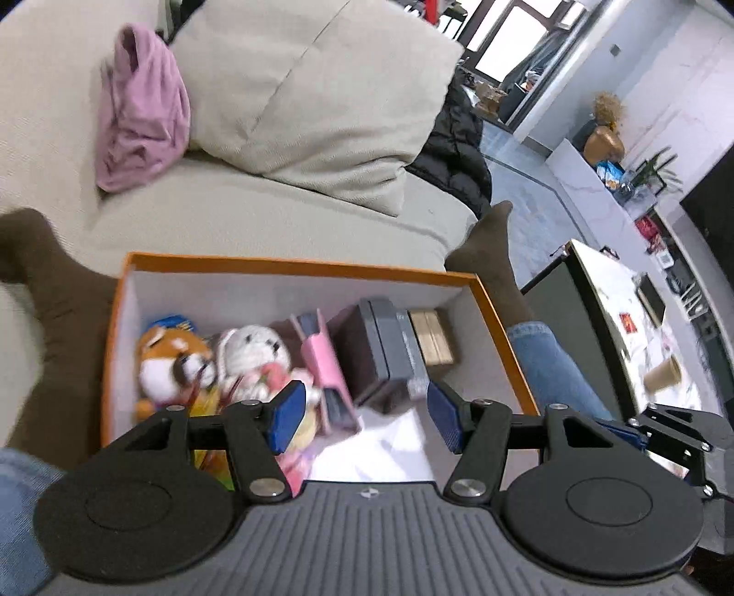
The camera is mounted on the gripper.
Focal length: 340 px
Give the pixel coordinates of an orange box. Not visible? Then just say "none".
(294, 267)
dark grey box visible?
yes
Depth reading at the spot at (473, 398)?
around 30.4 centimeters
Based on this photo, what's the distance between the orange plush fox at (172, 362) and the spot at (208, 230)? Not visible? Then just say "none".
around 19.0 centimeters
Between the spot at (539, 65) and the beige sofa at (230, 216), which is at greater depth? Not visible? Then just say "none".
the spot at (539, 65)
